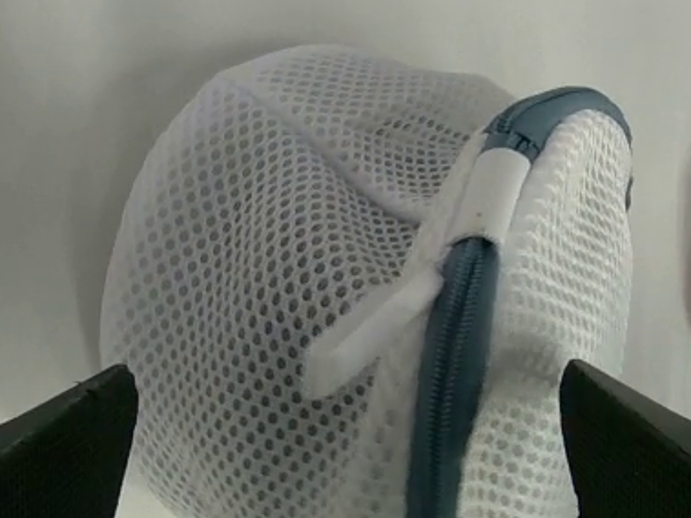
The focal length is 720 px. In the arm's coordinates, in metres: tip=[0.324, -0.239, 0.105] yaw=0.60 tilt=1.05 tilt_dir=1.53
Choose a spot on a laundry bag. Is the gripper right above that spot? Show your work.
Laundry bag: at (319, 321)
Where the gripper would land: (341, 378)
Offset right in the picture ≈ -0.006 m
Offset up in the picture ≈ 0.013 m
Picture right, in the arm's axes = (cos(yaw), sin(yaw)) = (cos(0.60), sin(0.60)) = (0.825, 0.565)
Picture up, in the arm's axes = (-sin(yaw), cos(yaw)) = (-0.565, 0.825)
Move = offset right · picture right + offset up · picture up = -0.006 · (0.825, 0.565) + 0.013 · (-0.565, 0.825) = (-0.012, 0.007) m
Goal = tip + move = (0.324, -0.239) + (-0.012, 0.007) = (0.312, -0.232) m
Length of the move = √((-0.012)² + 0.007²) = 0.014 m
Lined up (within 0.02 m)? 0.014 < 0.02, so yes
